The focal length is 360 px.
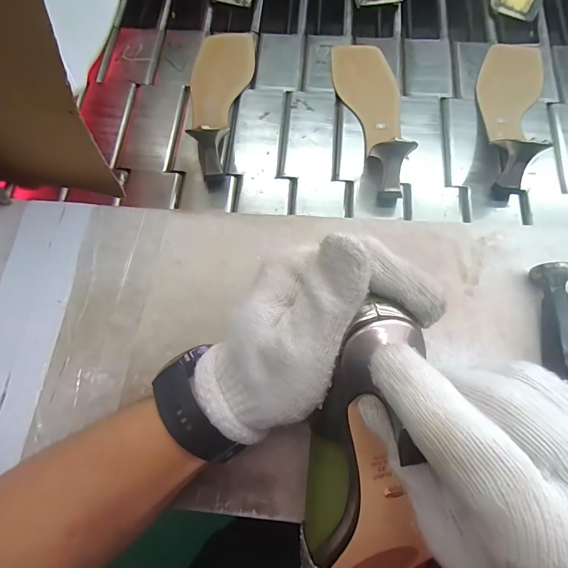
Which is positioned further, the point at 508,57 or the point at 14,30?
the point at 508,57

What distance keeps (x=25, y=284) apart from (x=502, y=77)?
22.66 inches

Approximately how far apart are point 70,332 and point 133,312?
0.054 metres

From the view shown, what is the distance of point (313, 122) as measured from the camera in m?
0.435

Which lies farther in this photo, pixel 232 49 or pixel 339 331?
pixel 232 49

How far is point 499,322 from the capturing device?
304 mm

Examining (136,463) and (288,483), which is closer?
(136,463)

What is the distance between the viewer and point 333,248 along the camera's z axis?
154mm

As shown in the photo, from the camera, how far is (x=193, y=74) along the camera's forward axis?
1.496 feet

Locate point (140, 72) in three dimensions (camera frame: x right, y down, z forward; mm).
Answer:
(-184, -270, 461)

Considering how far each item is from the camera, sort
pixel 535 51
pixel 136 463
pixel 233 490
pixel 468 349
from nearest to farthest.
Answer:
1. pixel 136 463
2. pixel 233 490
3. pixel 468 349
4. pixel 535 51

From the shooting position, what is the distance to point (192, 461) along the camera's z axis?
8.44 inches

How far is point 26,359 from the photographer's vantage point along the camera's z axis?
298 millimetres

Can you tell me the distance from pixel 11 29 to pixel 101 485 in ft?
0.901

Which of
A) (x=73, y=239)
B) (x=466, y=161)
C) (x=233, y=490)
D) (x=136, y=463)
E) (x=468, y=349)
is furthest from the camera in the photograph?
(x=466, y=161)

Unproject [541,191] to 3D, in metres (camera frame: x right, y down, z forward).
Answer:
(0.286, -0.102, 0.401)

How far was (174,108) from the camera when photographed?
44.4 cm

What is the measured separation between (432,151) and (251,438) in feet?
1.247

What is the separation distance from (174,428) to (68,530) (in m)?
0.079

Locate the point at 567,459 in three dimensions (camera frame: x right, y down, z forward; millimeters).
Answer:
(91, 57, 116)

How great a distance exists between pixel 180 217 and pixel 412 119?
0.303 metres

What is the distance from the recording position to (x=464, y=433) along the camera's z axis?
121mm

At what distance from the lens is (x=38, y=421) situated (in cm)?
28.5
